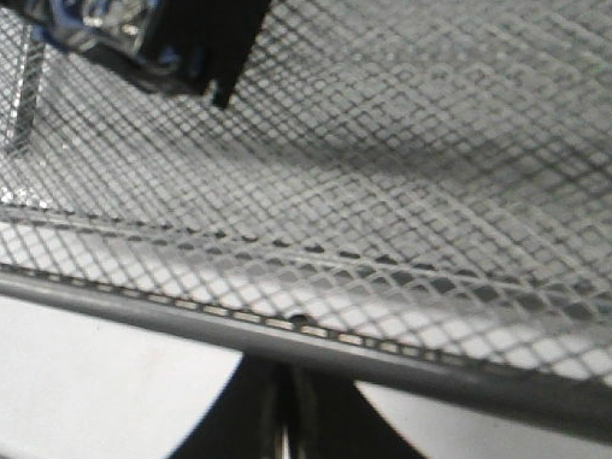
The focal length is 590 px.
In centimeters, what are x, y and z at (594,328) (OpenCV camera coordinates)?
(7.2, 2.4, 15.4)

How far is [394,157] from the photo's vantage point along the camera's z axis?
0.204 metres

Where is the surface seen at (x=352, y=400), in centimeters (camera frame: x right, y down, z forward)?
(0.6, 2.3, 8.3)

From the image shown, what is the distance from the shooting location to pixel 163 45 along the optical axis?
0.338ft

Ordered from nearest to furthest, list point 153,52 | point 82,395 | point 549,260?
1. point 153,52
2. point 549,260
3. point 82,395

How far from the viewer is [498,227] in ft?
0.620

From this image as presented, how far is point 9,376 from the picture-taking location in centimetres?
24.3

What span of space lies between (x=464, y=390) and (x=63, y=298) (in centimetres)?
7.8

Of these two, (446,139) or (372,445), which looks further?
(446,139)

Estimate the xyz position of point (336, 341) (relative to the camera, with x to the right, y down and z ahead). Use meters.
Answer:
(0.005, 0.018, 0.099)

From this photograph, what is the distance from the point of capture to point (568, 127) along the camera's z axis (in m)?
0.187

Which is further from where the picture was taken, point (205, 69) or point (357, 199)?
point (357, 199)

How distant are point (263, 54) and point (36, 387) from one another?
6.29 inches

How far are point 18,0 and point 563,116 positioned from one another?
155mm

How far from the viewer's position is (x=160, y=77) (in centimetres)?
10.9

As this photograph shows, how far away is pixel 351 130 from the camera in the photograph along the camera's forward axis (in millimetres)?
210

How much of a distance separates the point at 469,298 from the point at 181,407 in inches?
4.31

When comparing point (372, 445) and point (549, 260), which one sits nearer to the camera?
point (372, 445)

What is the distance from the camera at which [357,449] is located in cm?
7.1

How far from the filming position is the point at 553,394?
0.089 metres

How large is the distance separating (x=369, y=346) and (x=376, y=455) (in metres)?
0.029

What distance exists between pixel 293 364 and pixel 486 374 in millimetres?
29

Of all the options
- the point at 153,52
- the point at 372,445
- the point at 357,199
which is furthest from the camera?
the point at 357,199
